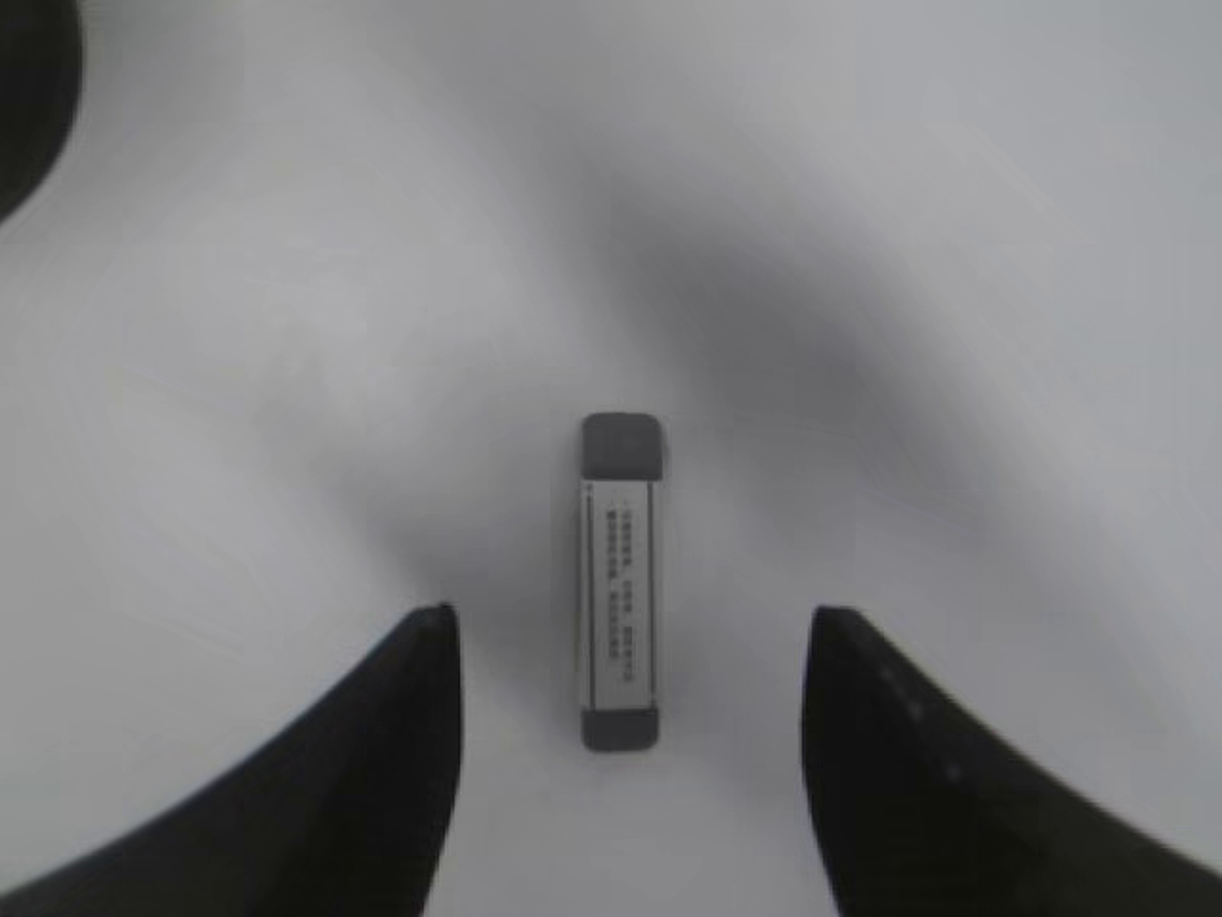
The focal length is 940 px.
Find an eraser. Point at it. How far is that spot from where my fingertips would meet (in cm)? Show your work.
Where the fingertips would meet: pixel (632, 701), depth ≈ 12.0 cm
Eraser: pixel (621, 444), depth ≈ 19.5 cm
Ahead = object depth − fingertip depth = 19.5 − 12.0 = 7.5 cm
Right of the fingertips ≈ -0.1 cm
Down from the fingertips ≈ -3.1 cm
Straight-line distance = √(ahead² + right² + down²) = √(7.5² + (-0.1)² + (-3.1)²) = 8.1 cm
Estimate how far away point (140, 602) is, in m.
0.194
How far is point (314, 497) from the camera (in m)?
0.195
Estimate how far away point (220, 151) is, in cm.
18.5
